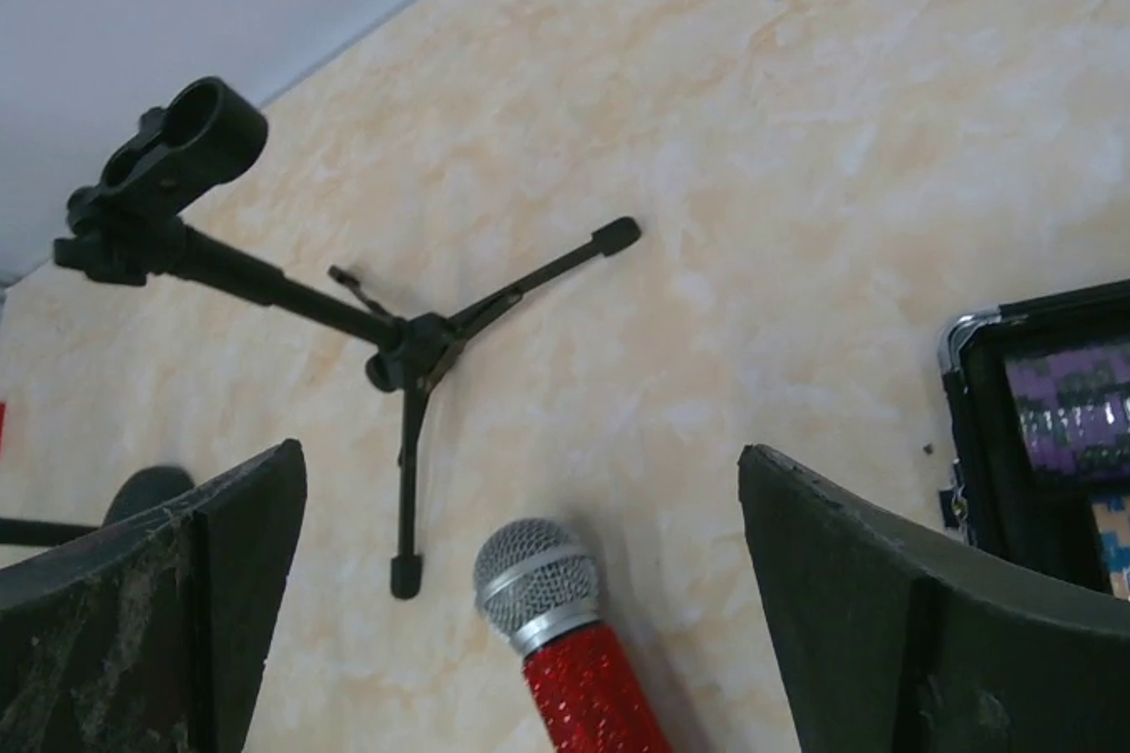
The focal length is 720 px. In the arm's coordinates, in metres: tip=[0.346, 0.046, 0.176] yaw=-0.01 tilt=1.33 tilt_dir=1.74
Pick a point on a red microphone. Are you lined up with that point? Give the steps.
Red microphone: pixel (532, 574)
Going straight down, the gripper lands at: (773, 550)
Gap right in the picture: about -0.080 m
Gap up in the picture: about -0.008 m
Picture right, in the arm's axes = (cos(yaw), sin(yaw)) = (cos(-0.01), sin(-0.01)) = (1.000, -0.010)
Picture up, in the arm's axes = (-sin(yaw), cos(yaw)) = (0.010, 1.000)
Move = gap right * picture right + gap up * picture up = -0.080 * (1.000, -0.010) + (-0.008) * (0.010, 1.000) = (-0.080, -0.007) m
Target = tip + move = (0.346, 0.046) + (-0.080, -0.007) = (0.266, 0.039) m
Distance to move = sqrt((-0.080)^2 + (-0.007)^2) = 0.080 m
Lined up (within 0.02 m)? 0.080 >= 0.02, so no
